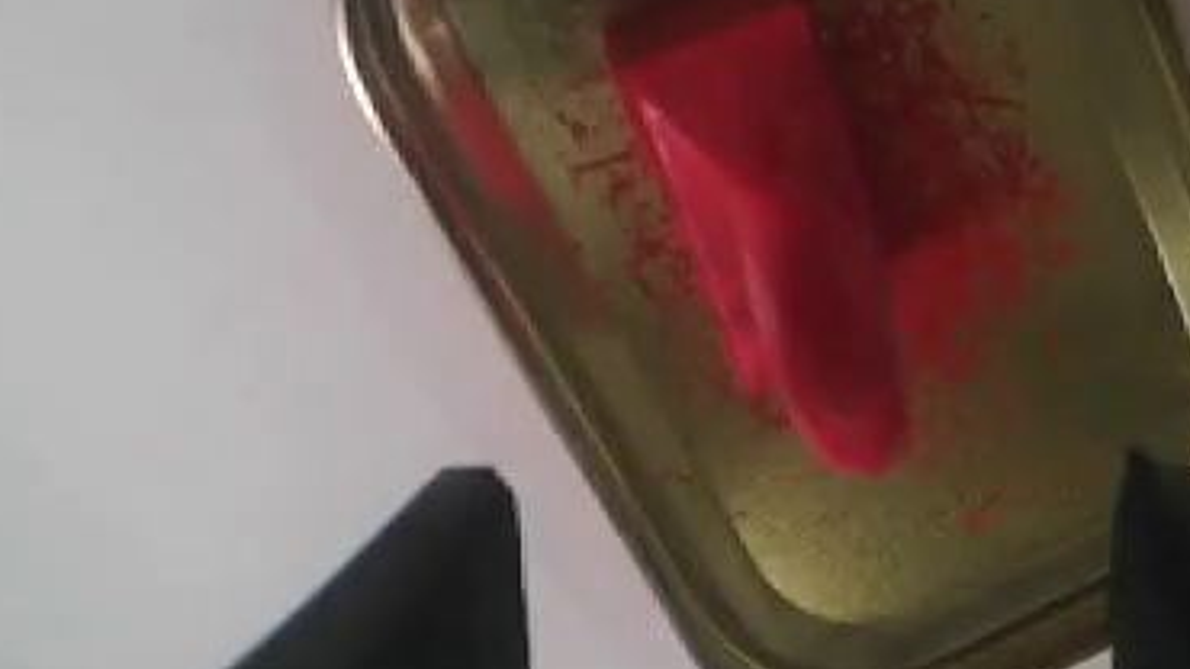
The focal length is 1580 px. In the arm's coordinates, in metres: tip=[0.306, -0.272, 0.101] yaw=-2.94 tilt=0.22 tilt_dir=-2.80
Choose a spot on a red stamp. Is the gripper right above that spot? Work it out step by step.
Red stamp: at (760, 223)
Where the gripper would land: (708, 314)
Gap right in the image ≈ 0.003 m
Gap up in the image ≈ 0.016 m
Image right, in the arm's axes = (cos(yaw), sin(yaw)) = (cos(-2.94), sin(-2.94)) = (-0.980, -0.200)
Image up, in the arm's axes = (-sin(yaw), cos(yaw)) = (0.200, -0.980)
Move = gap right * image right + gap up * image up = 0.003 * (-0.980, -0.200) + 0.016 * (0.200, -0.980) = (0.000, -0.016) m
New position = tip + move = (0.306, -0.272) + (0.000, -0.016) = (0.306, -0.288) m
Distance to move = sqrt(0.000^2 + (-0.016)^2) = 0.016 m
Lined up (within 0.02 m)? 0.016 < 0.02, so yes
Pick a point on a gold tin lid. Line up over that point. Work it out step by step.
Gold tin lid: at (1120, 69)
Where the gripper would land: (708, 314)
Gap right in the image ≈ 0.052 m
Gap up in the image ≈ 0.019 m
Image right, in the arm's axes = (cos(yaw), sin(yaw)) = (cos(-2.94), sin(-2.94)) = (-0.980, -0.200)
Image up, in the arm's axes = (-sin(yaw), cos(yaw)) = (0.200, -0.980)
Move = gap right * image right + gap up * image up = 0.052 * (-0.980, -0.200) + 0.019 * (0.200, -0.980) = (-0.047, -0.029) m
New position = tip + move = (0.306, -0.272) + (-0.047, -0.029) = (0.259, -0.301) m
Distance to move = sqrt((-0.047)^2 + (-0.029)^2) = 0.055 m
Lined up to begin with (within 0.02 m)? 0.055 >= 0.02, so no
